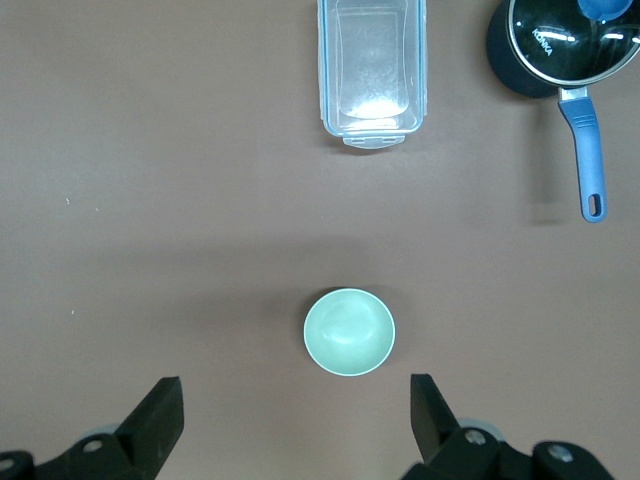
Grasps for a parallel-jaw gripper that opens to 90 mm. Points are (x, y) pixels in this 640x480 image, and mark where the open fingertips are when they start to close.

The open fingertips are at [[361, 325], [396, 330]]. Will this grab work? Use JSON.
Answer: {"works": true}

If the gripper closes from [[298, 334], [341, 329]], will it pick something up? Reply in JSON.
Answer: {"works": true}

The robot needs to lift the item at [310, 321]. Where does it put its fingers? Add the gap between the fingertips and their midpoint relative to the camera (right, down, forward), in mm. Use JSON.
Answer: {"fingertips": [[355, 325], [398, 322]], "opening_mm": 67, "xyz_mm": [85, 129, 605]}

